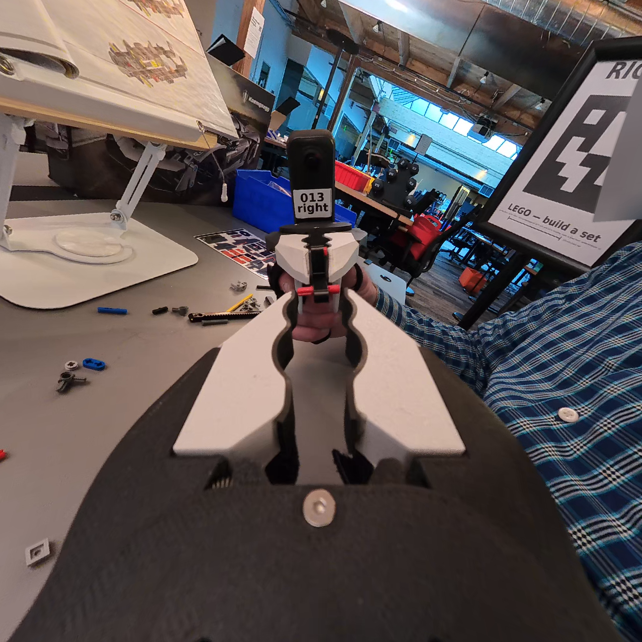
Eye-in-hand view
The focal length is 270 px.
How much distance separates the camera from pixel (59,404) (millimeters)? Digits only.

194

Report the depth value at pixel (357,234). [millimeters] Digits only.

235

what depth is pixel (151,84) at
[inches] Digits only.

11.5

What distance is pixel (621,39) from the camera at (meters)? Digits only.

0.407

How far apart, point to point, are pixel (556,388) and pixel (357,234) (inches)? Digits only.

8.6

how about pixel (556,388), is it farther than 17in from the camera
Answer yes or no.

No

